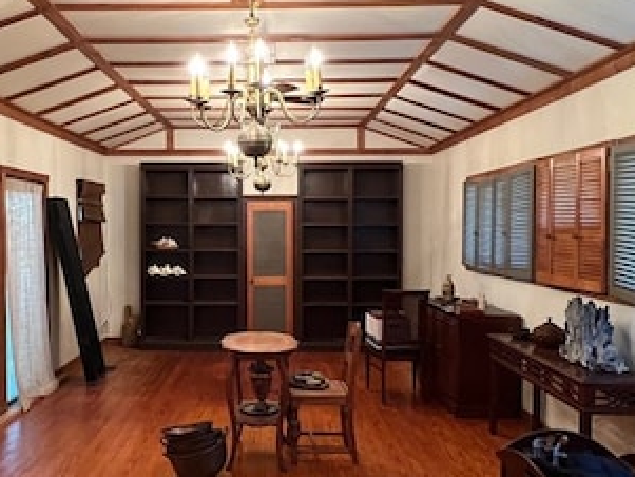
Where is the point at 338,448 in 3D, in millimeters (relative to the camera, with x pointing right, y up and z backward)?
(119, -1407, -4125)

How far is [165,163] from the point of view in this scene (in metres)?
7.37

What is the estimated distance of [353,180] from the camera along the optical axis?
300 inches

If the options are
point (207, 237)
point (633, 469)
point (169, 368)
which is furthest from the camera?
point (207, 237)

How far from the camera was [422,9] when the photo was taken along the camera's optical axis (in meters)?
3.50

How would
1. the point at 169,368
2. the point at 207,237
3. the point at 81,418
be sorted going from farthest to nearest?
1. the point at 207,237
2. the point at 169,368
3. the point at 81,418

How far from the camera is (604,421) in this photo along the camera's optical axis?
3884 mm

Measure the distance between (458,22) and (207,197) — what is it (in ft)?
14.7

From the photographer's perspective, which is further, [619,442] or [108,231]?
[108,231]

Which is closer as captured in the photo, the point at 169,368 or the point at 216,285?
the point at 169,368

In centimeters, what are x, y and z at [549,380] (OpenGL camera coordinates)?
(131, -82, -369)

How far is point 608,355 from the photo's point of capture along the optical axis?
3564 millimetres

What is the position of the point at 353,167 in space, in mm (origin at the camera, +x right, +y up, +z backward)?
(399, 870, -7618)

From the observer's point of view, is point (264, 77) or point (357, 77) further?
point (357, 77)

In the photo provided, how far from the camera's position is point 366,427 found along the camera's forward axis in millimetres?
4703

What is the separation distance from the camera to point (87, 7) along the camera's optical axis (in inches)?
126

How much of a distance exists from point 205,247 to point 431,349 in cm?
325

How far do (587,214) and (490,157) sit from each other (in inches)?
79.1

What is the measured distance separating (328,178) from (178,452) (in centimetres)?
484

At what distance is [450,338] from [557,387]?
1586mm

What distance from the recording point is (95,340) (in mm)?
5947

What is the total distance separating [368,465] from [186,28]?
296 centimetres

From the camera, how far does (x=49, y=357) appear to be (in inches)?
217
